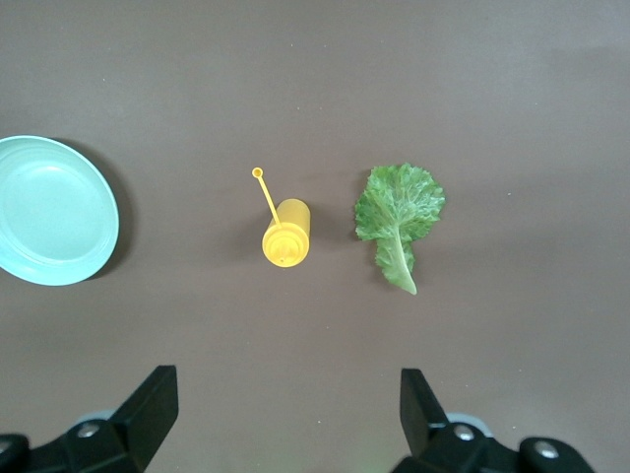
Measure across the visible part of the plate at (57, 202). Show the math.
Real span ≈ 19.2 cm
Opposite edges: (59, 143), (59, 285)
Span in pixels = 285 − 143 = 142 px
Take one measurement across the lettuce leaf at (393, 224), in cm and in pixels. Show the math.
Real span ≈ 13.9 cm
Opposite edges: (380, 266), (412, 165)
Span in pixels = √((412 − 380)² + (266 − 165)²) = 106 px
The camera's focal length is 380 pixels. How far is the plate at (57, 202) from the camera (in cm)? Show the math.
Distance from the camera = focal length × real span / span in pixels = 380 × 19.2 / 142 = 51.4 cm
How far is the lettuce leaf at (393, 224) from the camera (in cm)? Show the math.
Distance from the camera = focal length × real span / span in pixels = 380 × 13.9 / 106 = 49.8 cm
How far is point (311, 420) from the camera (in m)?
0.61
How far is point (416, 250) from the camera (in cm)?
53.7
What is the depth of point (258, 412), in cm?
60.6
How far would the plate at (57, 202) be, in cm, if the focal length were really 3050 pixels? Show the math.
Distance from the camera = focal length × real span / span in pixels = 3050 × 19.2 / 142 = 412.4 cm
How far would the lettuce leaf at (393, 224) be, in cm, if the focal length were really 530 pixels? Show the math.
Distance from the camera = focal length × real span / span in pixels = 530 × 13.9 / 106 = 69.5 cm
